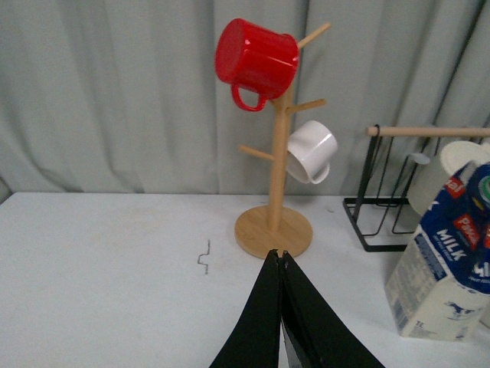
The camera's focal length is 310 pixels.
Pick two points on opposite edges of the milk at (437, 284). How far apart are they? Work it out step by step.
True size ≈ 16.4 cm
Edges: (437, 195), (437, 340)
Size in pixels = 340 − 195 = 145 px
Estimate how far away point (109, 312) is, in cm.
37.6
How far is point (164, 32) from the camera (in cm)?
40.4
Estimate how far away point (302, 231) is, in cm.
48.7
